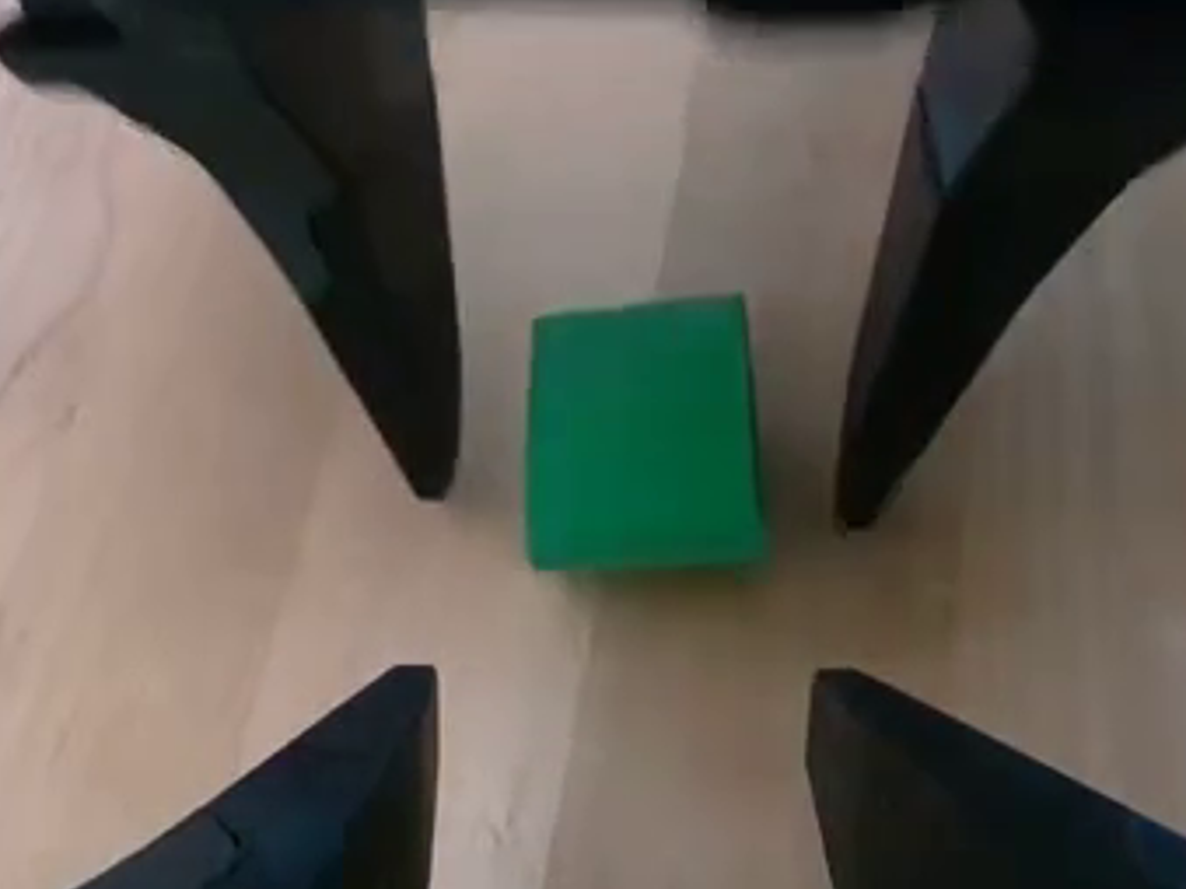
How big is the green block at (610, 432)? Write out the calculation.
Physical size ≈ 2.9 cm
Opposite edges: (526, 432), (757, 432)
Size in the image = 757 - 526 = 231 px
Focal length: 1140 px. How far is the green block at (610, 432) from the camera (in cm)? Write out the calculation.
Distance = focal length × physical size / size in the image = 1140 × 2.9 / 231 = 14.3 cm
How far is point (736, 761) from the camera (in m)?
0.148
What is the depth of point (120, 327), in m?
0.197
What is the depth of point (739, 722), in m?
0.150
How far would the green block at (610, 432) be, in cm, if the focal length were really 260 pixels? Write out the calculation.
Distance = focal length × physical size / size in the image = 260 × 2.9 / 231 = 3.3 cm
